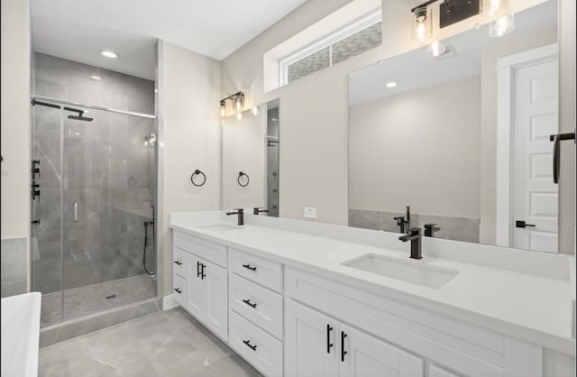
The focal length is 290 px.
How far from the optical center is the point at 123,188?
3.17 m

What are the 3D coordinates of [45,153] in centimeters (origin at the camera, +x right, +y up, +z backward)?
(-226, 32, -267)

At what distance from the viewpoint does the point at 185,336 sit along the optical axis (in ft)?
7.68

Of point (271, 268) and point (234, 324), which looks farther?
point (234, 324)

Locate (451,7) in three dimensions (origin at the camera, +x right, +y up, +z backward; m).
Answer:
(0.88, 0.98, -1.55)

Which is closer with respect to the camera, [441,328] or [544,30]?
[441,328]

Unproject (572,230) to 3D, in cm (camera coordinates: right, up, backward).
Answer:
(118, -17, -119)

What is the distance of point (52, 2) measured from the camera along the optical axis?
2.26 meters

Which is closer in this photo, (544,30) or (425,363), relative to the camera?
(425,363)

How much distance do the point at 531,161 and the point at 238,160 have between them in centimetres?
241

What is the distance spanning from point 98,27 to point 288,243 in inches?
102

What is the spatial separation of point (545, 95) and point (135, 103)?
3.97 meters

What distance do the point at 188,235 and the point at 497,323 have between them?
2.28m

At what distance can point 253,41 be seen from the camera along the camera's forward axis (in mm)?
2844

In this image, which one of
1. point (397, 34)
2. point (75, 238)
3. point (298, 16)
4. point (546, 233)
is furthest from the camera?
point (75, 238)

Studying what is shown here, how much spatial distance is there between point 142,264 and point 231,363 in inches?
67.7

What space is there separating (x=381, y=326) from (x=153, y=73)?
3.84 meters

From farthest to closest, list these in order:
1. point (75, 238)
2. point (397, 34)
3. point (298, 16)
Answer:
point (75, 238)
point (298, 16)
point (397, 34)

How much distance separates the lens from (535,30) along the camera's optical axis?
1.31 metres

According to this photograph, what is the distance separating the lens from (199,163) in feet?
10.3

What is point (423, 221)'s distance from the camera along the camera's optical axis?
166cm

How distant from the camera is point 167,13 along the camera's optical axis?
2.42m

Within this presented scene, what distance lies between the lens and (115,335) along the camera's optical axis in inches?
93.5
